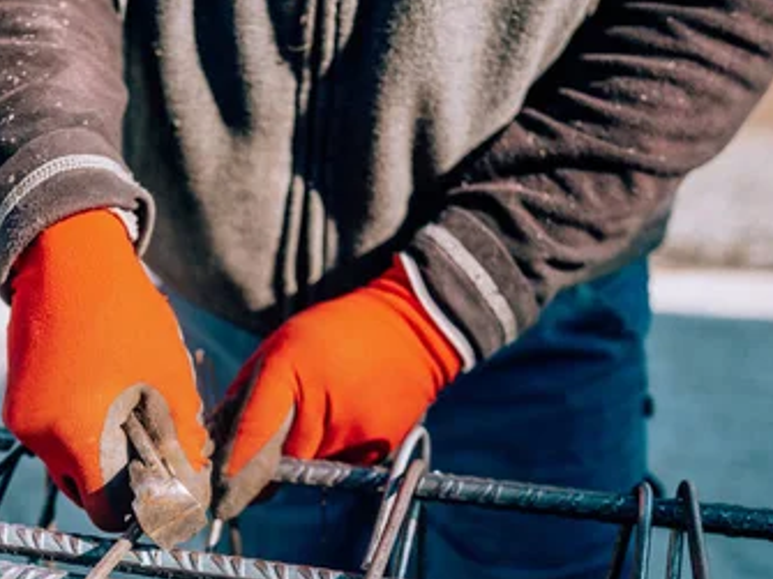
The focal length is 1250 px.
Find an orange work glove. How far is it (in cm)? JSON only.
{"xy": [98, 367], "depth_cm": 64.4}
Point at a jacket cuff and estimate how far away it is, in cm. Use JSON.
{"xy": [56, 194], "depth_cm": 67.8}
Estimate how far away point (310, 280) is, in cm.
81.9
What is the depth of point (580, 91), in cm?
72.0
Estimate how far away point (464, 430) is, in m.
0.86
